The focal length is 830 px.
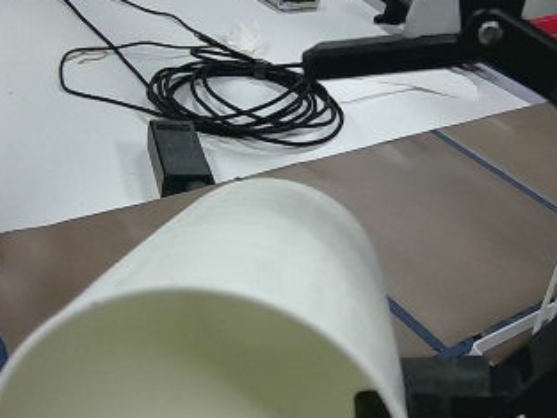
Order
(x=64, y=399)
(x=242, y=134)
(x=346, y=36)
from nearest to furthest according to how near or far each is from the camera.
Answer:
(x=64, y=399) < (x=242, y=134) < (x=346, y=36)

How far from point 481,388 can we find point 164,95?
765 millimetres

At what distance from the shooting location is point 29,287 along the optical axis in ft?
1.773

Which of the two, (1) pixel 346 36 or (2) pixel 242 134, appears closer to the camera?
(2) pixel 242 134

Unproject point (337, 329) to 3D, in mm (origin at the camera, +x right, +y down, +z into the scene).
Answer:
(10, 20, 141)

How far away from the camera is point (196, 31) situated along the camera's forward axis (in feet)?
3.726

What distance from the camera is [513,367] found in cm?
21.7

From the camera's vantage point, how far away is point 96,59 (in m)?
1.014

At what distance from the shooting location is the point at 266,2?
1.282m

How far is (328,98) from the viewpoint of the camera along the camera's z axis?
1015 millimetres

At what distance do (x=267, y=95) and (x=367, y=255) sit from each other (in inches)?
32.12

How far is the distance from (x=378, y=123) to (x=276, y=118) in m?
0.136

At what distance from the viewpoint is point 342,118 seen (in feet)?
3.238

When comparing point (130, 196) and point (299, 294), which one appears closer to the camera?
point (299, 294)

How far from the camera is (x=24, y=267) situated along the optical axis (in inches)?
21.83

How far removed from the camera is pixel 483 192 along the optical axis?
2.417 feet

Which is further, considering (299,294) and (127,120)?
(127,120)

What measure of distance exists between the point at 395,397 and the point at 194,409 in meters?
0.070

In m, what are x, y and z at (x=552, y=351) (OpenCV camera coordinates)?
(0.069, 0.036, 0.205)

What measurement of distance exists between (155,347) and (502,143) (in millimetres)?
694

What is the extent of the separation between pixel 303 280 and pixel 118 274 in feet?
0.122

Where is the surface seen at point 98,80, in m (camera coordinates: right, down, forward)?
(-0.207, -0.149, 0.969)

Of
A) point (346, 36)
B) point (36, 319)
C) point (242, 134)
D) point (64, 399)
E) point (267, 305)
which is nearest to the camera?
point (267, 305)
